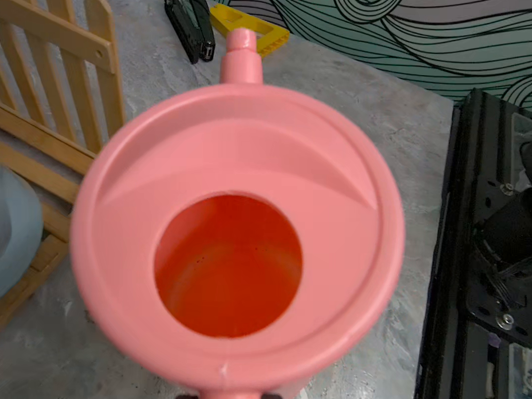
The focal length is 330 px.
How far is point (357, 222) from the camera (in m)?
0.090
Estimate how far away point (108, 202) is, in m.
0.102
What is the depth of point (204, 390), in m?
0.078
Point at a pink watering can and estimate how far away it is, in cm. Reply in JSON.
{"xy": [245, 185], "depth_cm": 10.1}
